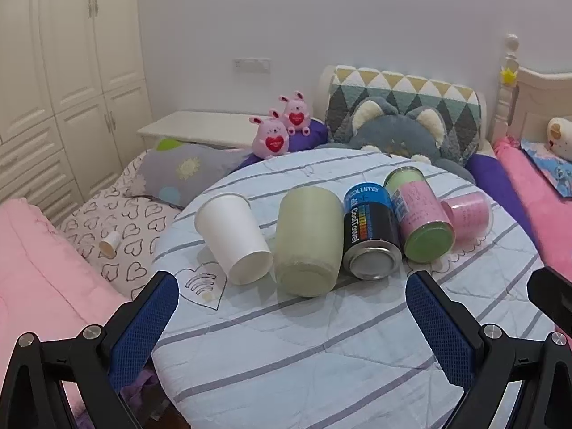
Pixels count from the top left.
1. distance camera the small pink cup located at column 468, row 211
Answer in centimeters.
30.3cm
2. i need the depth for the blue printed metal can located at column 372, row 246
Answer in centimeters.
26.4cm
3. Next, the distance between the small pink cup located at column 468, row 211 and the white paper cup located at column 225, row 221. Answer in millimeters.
301mm
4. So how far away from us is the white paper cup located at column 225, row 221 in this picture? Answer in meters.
0.286m
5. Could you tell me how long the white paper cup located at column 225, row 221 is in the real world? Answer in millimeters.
102mm
